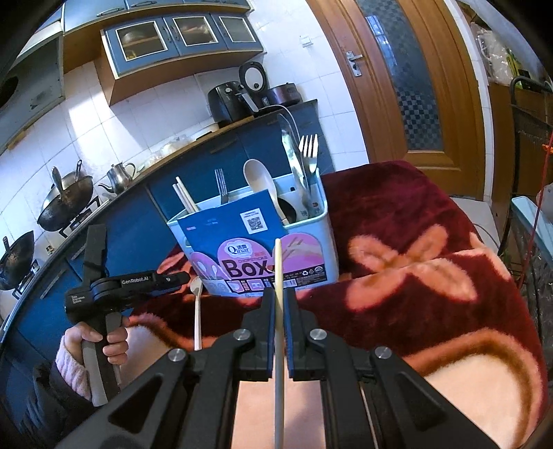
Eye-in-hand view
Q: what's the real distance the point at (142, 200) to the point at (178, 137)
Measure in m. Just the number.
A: 0.622
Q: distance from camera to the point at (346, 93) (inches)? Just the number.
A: 43.0
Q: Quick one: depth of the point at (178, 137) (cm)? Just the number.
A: 102.0
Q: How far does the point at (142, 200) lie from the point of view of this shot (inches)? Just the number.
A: 23.8
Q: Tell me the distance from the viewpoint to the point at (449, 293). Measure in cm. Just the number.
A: 14.7
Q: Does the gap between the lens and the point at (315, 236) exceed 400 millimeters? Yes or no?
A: no
